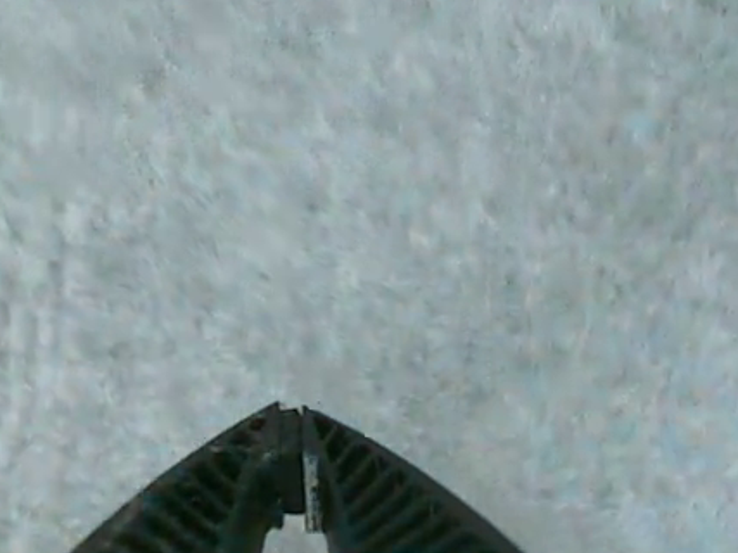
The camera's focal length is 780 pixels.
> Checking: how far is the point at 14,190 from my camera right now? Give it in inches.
8.9 inches
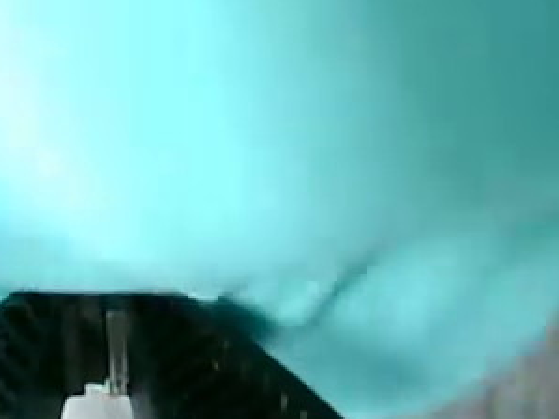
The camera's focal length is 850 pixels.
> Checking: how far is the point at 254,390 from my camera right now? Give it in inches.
4.0 inches
